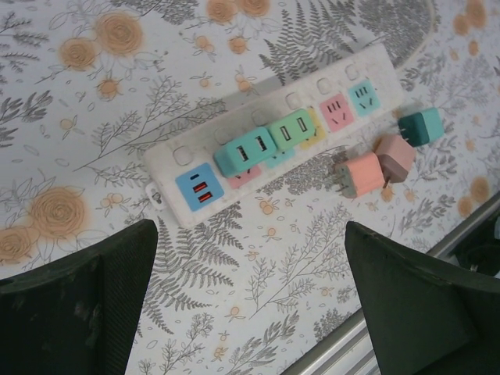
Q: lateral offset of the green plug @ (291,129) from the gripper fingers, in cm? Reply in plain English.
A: Compared with the fingertips, the green plug @ (291,129) sits off to the side by 3.4 centimetres right.
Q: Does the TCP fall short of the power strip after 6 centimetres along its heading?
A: yes
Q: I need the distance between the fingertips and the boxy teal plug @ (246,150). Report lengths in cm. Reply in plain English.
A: The boxy teal plug @ (246,150) is located 10.4 centimetres from the end effector's fingertips.
